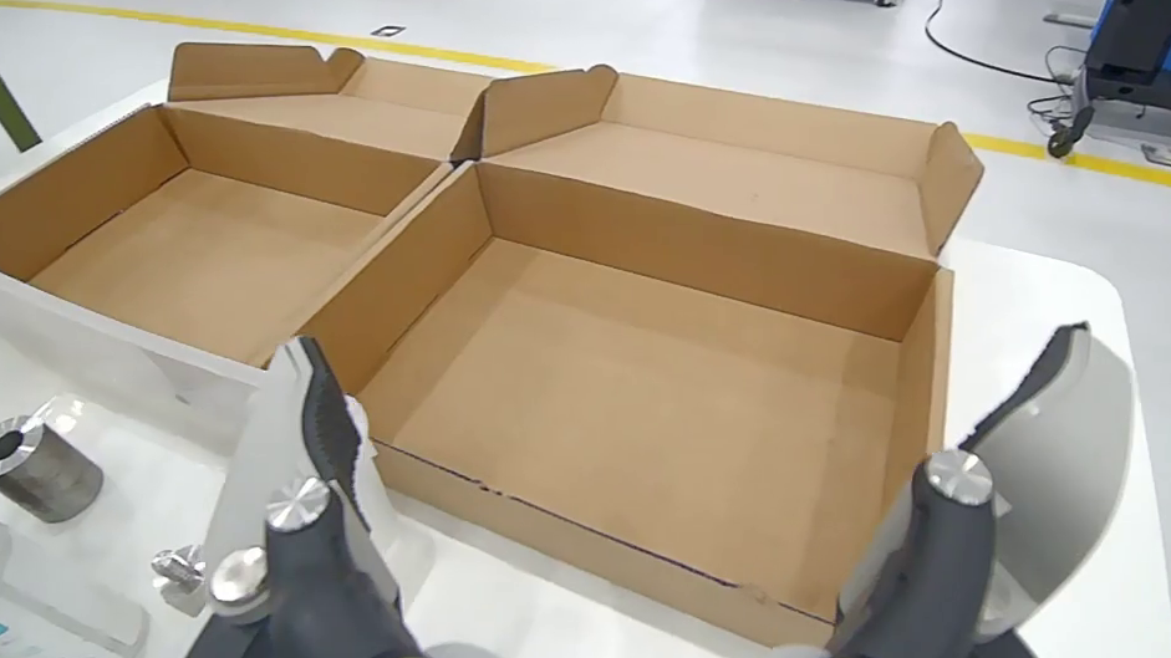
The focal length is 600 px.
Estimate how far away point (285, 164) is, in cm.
49.5
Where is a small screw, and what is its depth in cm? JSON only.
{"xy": [174, 560], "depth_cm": 24.5}
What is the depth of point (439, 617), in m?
0.271
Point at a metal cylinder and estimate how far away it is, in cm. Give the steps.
Location: (36, 469)
Opposite edges: (9, 499), (65, 440)
Apparent size = √((65 − 9)² + (499 − 440)²) = 81 px
Actual size ≈ 3.9 cm
Depth = focal length × actual size / apparent size = 600 × 3.9 / 81 = 28.9 cm
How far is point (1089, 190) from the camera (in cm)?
155.1
